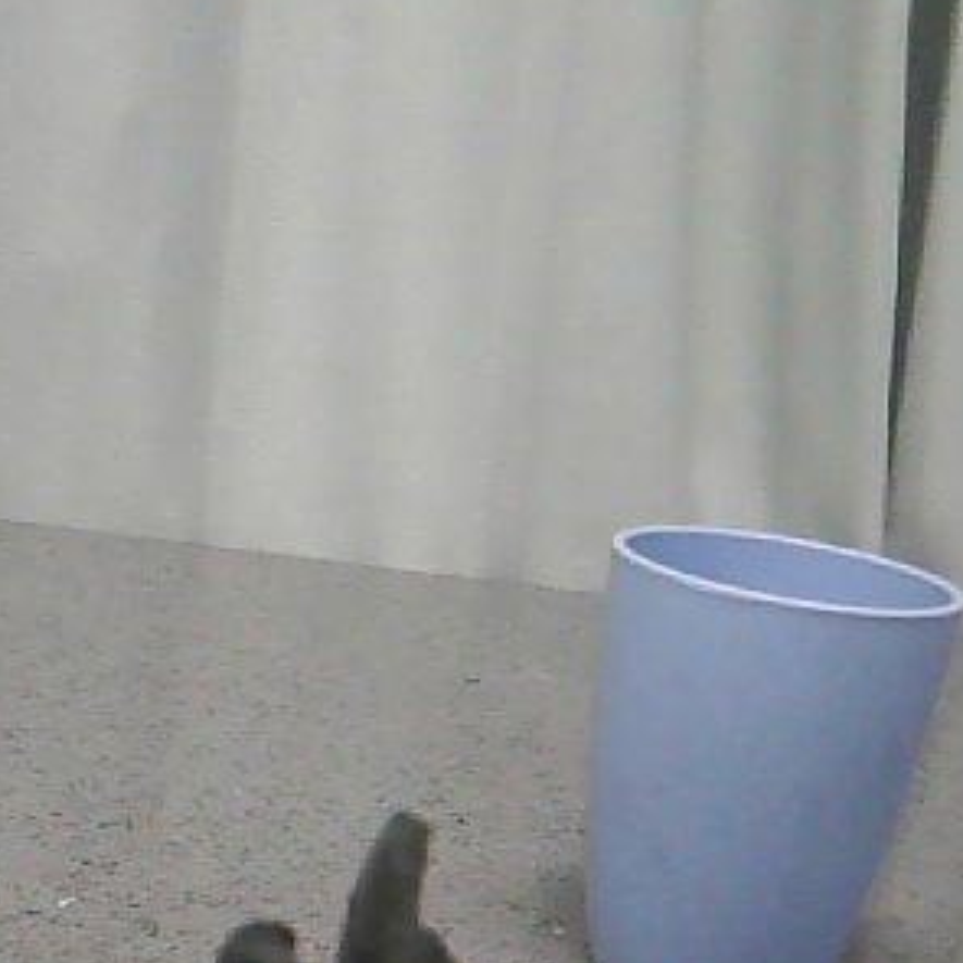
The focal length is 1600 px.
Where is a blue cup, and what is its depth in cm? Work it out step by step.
Position in the image: (775, 664)
Endpoints: (592, 757), (898, 808)
Span in pixels = sqrt((898 - 592)^2 + (808 - 757)^2) = 310 px
Actual span: about 6.7 cm
Depth = focal length * actual span / span in pixels = 1600 * 6.7 / 310 = 34.6 cm
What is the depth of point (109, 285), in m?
0.747
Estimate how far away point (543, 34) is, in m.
0.721
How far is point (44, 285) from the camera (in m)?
0.745
